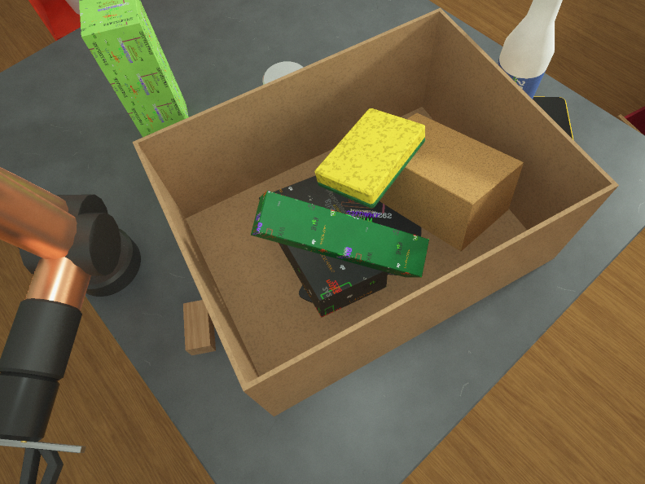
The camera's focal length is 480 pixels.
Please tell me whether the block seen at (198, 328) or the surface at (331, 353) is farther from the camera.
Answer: The block seen at (198, 328).
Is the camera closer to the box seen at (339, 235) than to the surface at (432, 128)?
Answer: Yes.
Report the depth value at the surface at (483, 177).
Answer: 518 millimetres.
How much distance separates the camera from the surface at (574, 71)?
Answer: 1579 millimetres.
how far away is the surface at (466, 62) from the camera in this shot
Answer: 587 millimetres.
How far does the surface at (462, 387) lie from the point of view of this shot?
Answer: 553 millimetres.
